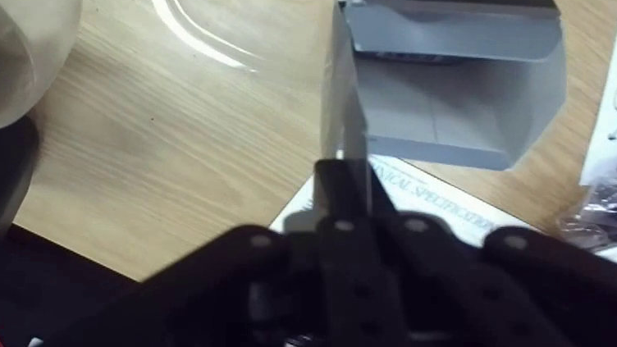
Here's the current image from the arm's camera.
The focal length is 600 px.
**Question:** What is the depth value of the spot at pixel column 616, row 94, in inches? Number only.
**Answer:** 19.1

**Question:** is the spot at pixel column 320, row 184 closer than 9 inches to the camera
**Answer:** Yes

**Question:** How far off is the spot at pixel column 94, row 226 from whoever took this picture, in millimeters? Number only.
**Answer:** 603

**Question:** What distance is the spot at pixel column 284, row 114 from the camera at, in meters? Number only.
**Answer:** 0.506

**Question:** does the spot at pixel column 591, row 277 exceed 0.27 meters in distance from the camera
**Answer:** No

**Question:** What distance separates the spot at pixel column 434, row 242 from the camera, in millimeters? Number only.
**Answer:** 127

